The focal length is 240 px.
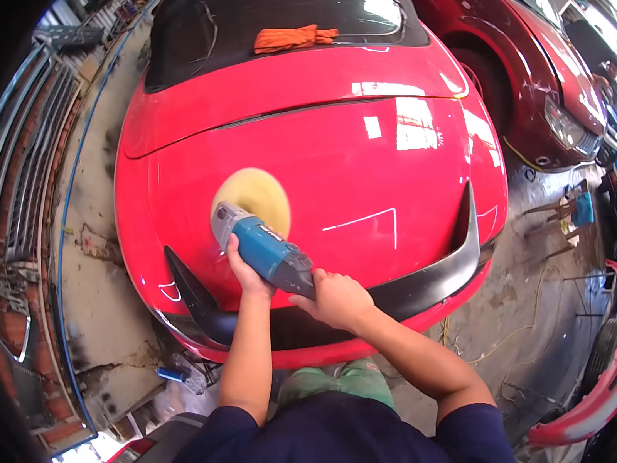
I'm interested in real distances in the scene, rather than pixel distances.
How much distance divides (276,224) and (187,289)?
0.317m

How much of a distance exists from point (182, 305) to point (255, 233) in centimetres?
54.6

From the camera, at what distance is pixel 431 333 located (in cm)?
124.0

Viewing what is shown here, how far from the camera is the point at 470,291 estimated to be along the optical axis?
2.582ft

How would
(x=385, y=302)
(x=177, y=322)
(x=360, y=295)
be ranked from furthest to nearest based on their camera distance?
(x=177, y=322), (x=385, y=302), (x=360, y=295)

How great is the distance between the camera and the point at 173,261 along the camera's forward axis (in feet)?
2.027

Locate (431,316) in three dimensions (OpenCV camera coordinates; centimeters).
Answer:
(46.0, 32.5, 77.5)

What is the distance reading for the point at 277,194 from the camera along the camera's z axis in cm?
54.3

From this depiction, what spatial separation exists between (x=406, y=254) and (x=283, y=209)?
41.4 cm

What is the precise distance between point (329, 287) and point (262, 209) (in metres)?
0.259

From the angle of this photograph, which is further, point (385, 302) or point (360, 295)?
point (385, 302)

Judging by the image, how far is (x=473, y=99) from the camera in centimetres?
67.1

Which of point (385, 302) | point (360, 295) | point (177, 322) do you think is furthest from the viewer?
point (177, 322)

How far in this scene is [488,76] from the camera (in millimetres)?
867

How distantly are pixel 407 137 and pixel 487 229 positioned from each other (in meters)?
0.938

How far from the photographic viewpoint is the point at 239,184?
1.824ft

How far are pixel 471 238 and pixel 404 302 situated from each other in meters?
0.282

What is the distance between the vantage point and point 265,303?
0.449m

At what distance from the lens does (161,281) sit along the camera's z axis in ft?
2.462

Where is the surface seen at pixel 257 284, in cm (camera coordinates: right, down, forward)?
(-10.0, 10.2, 44.4)

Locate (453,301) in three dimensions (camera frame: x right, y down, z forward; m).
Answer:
(0.561, 0.276, 0.773)
